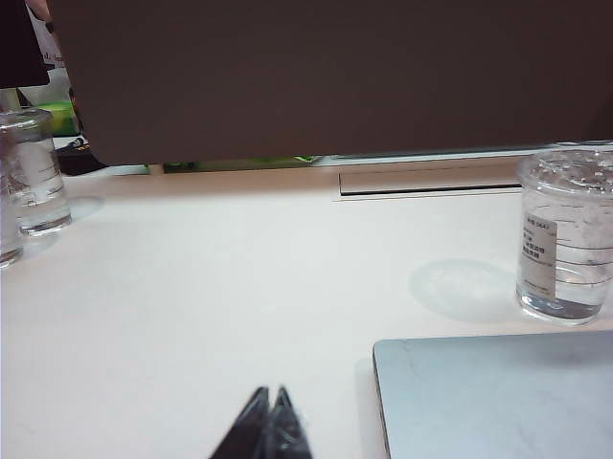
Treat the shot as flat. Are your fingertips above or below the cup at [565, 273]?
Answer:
below
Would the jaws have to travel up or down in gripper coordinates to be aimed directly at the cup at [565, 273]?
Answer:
down
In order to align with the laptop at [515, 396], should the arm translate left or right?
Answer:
right
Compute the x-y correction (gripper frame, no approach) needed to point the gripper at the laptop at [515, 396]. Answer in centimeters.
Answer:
13.0 centimeters right, 13.8 centimeters down
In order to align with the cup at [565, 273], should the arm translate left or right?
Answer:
right
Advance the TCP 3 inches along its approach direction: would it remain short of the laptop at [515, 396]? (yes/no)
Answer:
yes
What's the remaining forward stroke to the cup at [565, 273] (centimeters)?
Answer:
20.9 centimeters
